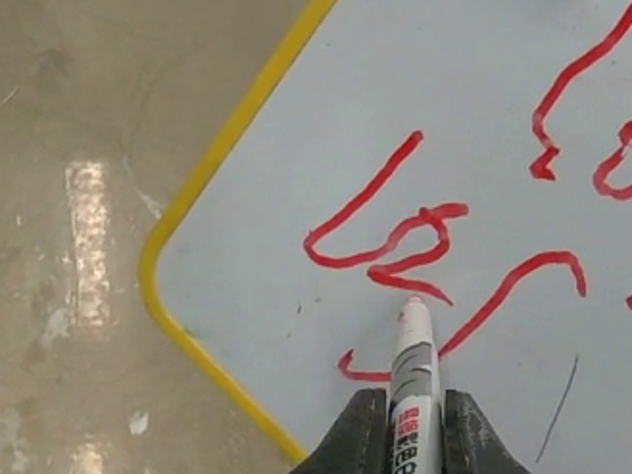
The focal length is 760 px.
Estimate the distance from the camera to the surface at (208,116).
Depth: 39.8 centimeters.
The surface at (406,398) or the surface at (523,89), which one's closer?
The nearer one is the surface at (406,398).
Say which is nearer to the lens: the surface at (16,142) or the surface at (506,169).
The surface at (506,169) is in front.
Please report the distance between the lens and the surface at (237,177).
Somewhere near 20.9 centimeters.
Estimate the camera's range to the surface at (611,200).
About 16.9 centimeters.
